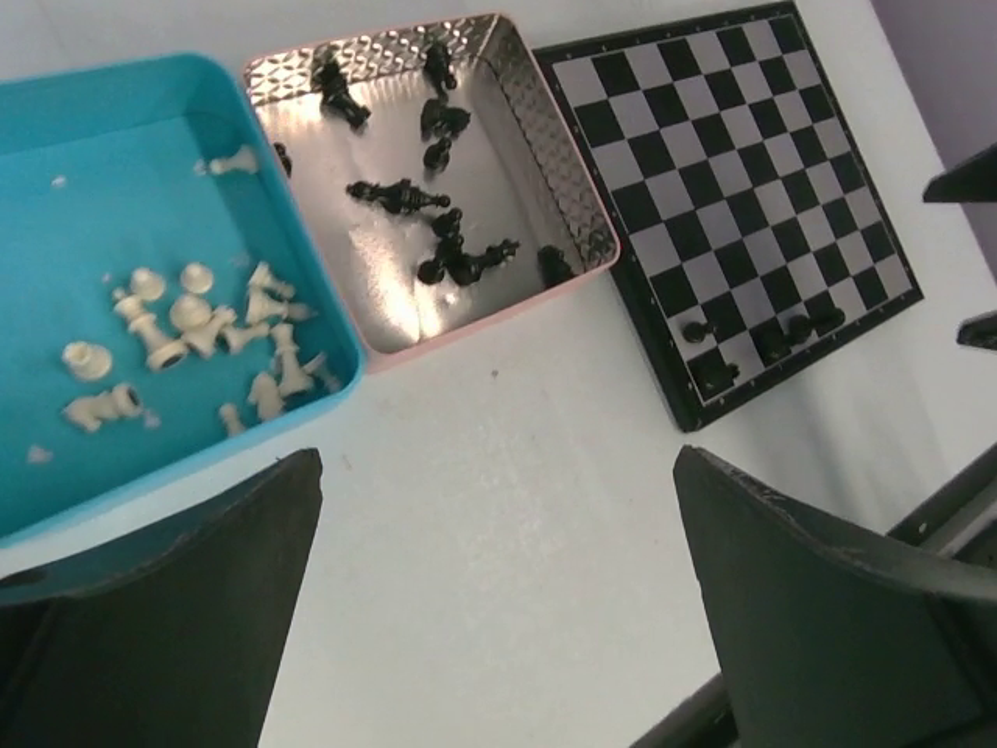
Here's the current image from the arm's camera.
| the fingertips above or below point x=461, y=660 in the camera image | above |
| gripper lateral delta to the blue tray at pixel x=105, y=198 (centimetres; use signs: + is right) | -21 |
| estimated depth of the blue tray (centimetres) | 32 |
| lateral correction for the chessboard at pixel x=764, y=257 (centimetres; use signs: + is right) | +20 |
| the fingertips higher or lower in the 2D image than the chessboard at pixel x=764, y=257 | lower |
